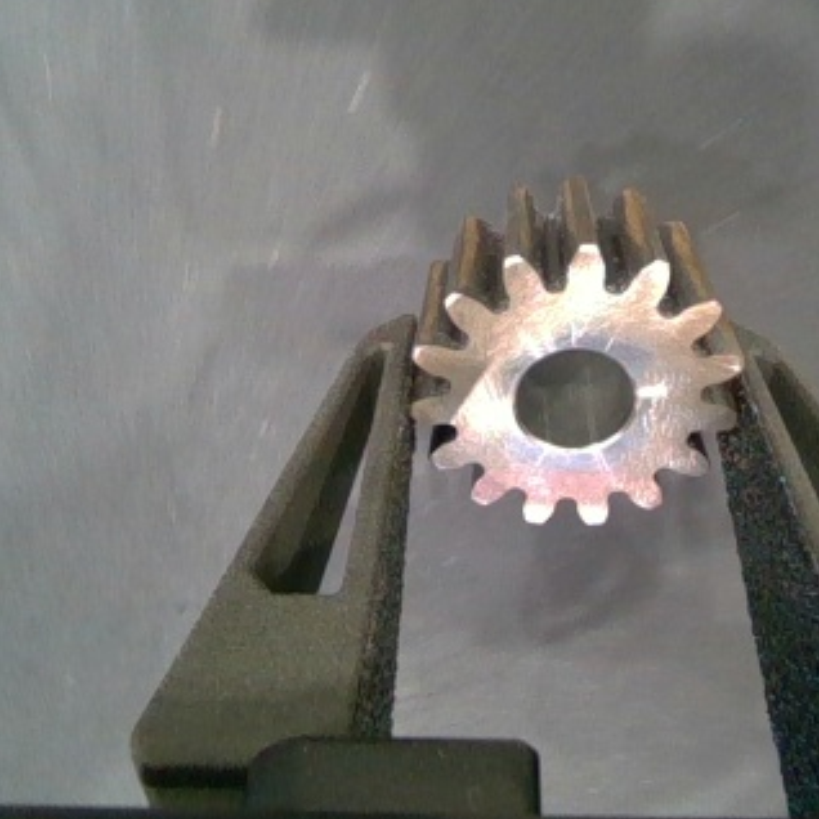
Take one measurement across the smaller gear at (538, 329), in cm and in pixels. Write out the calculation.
Real size ≈ 4.5 cm
Edge pixels: (465, 230), (660, 496)
Size in the image = √((660 − 465)² + (496 − 230)²) = 330 px
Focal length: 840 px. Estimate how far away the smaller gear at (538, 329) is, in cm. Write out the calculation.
Depth = focal length × real size ÷ size in the image = 840 × 4.5 ÷ 330 = 11.5 cm
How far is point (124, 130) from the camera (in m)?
0.14
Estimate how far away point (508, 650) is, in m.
0.20
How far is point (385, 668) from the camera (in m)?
0.08
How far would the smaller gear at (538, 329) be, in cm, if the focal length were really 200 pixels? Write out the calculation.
Depth = focal length × real size ÷ size in the image = 200 × 4.5 ÷ 330 = 2.7 cm
